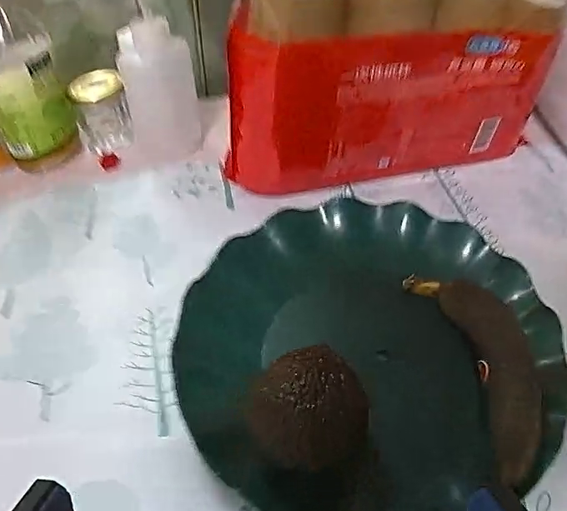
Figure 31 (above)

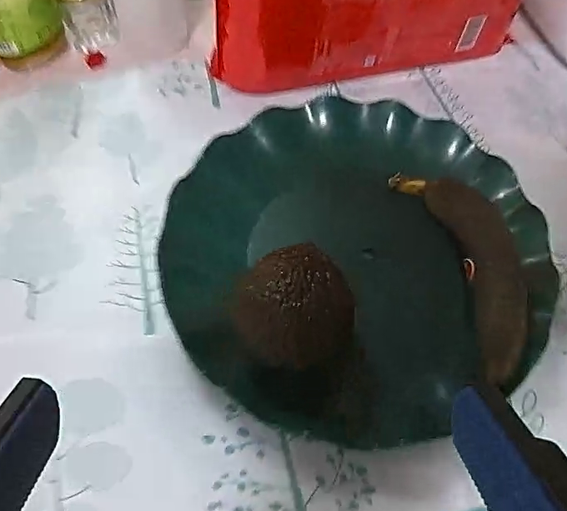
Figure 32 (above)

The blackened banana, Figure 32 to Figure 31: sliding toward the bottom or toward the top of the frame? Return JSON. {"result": "toward the bottom"}
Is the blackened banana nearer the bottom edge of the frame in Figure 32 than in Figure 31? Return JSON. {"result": "no"}
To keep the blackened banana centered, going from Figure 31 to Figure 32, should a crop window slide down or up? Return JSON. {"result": "up"}
